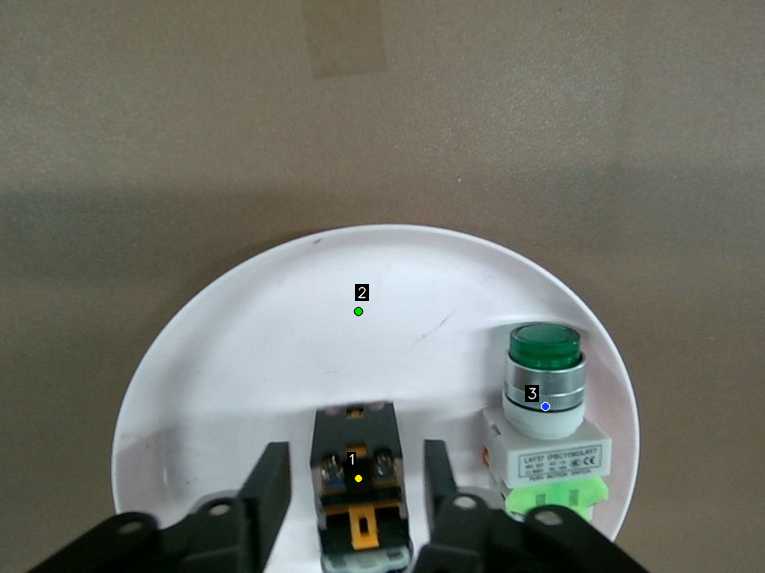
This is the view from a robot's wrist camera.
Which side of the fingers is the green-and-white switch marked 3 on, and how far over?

right 2.5 inches

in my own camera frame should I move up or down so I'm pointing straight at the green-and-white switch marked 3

up

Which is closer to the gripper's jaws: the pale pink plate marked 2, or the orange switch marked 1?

the orange switch

